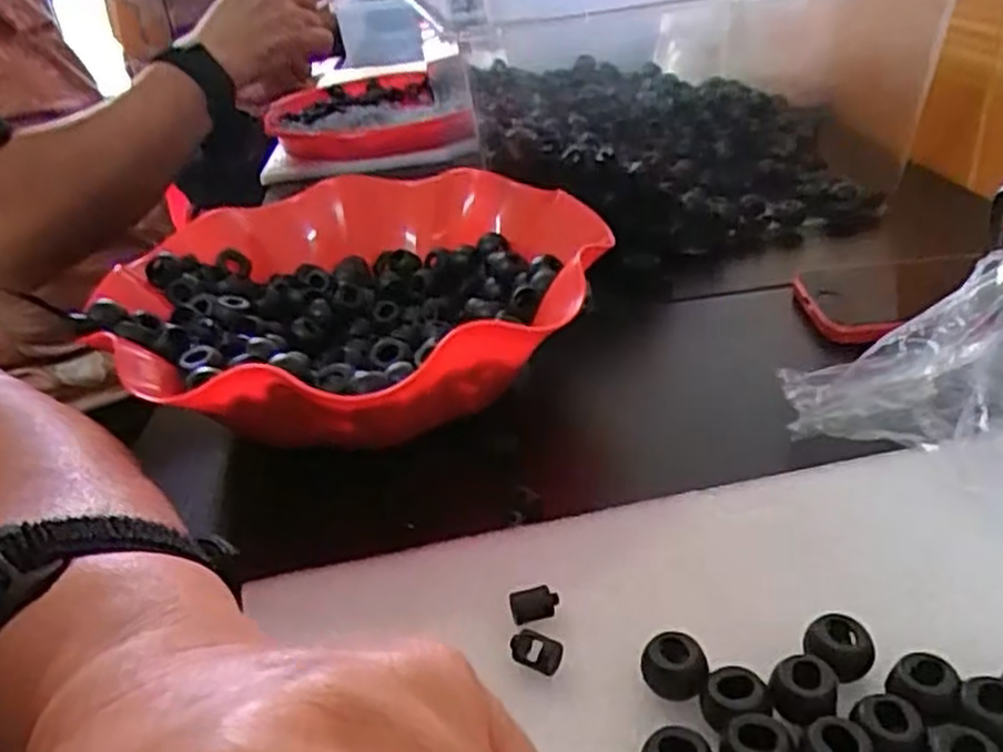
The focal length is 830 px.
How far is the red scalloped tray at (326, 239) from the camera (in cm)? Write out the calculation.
Edge pixels: (86, 337), (583, 306)
Real size ~ 23.3 cm
Size in pixels = sqrt((583 - 86)**2 + (337 - 306)**2) = 498 px
Distance from the camera = focal length * real size / size in pixels = 830 * 23.3 / 498 = 38.8 cm
